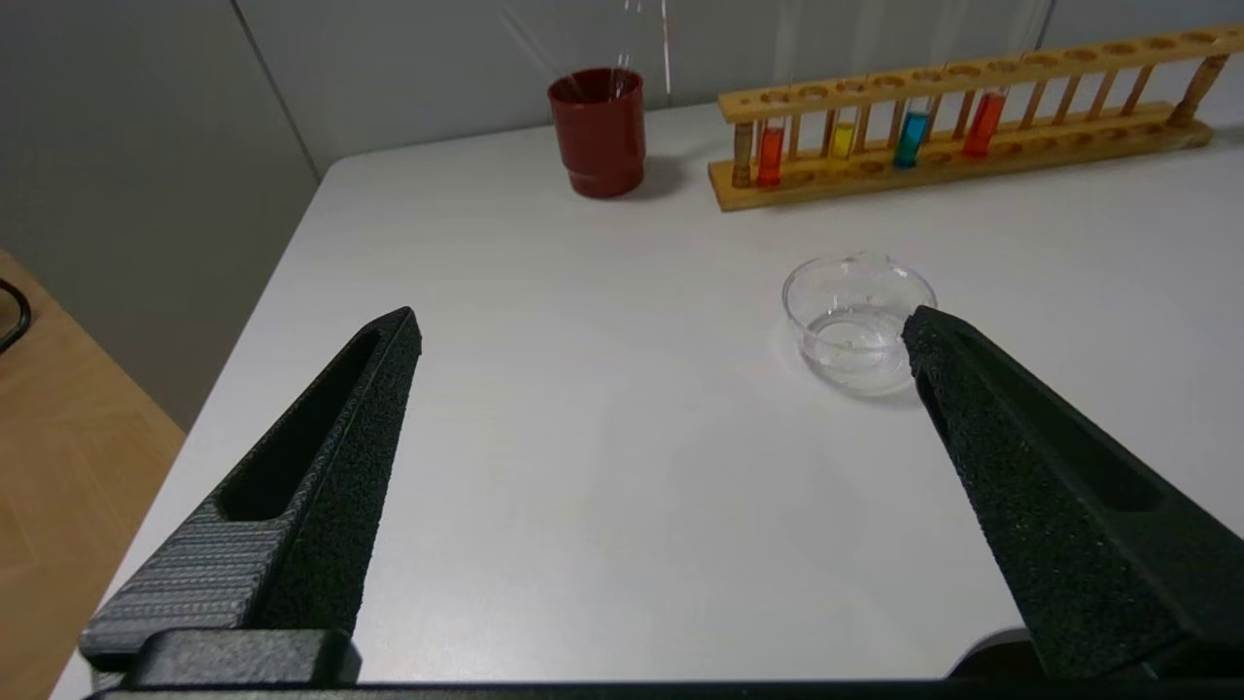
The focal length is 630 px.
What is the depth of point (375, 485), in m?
0.099
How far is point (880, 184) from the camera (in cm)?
50.9
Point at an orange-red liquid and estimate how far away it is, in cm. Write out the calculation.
Position in the image: (983, 129)
Edge pixels: (971, 157), (995, 93)
Span in the image = √((995 − 971)² + (157 − 93)²) = 68 px
Physical span ≈ 5.1 cm
Depth = focal length × physical span / span in the image = 630 × 5.1 / 68 = 47.2 cm
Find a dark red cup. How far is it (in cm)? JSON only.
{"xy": [603, 122], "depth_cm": 50.8}
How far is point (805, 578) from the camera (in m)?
0.295
